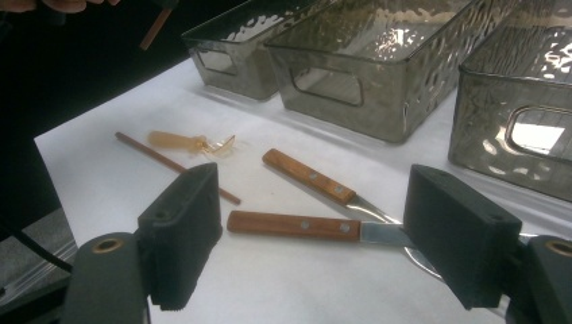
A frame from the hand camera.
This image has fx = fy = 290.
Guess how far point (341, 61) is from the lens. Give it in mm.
233 mm
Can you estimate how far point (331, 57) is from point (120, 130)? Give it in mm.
320 mm
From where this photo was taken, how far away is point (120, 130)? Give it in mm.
409 mm
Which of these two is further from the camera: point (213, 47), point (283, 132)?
point (213, 47)
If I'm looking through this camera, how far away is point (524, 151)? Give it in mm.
174 mm
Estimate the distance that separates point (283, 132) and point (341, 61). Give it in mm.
101 mm
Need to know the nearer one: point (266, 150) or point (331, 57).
point (331, 57)
